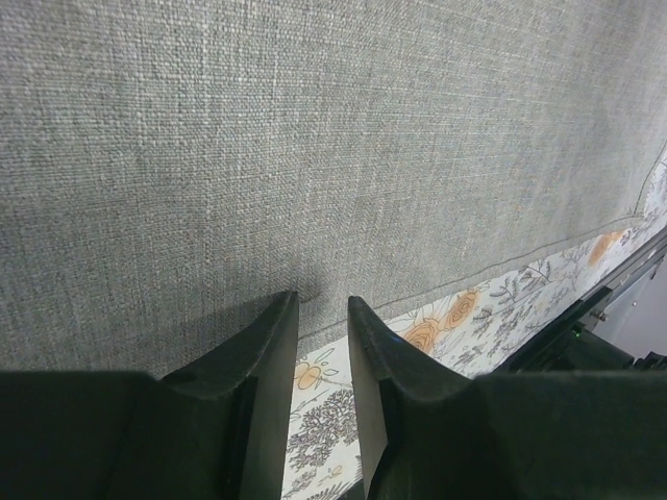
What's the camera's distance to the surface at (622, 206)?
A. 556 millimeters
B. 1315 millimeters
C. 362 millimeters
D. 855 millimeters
C
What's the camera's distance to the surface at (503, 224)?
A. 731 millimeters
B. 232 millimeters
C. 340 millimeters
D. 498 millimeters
B
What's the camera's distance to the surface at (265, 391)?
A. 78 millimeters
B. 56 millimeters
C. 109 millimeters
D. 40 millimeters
A
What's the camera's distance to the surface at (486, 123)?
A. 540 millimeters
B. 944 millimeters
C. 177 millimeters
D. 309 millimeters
C
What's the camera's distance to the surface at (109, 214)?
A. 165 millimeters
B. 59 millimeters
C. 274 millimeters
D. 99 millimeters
D
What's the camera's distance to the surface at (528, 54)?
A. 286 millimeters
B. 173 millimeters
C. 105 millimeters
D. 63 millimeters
B
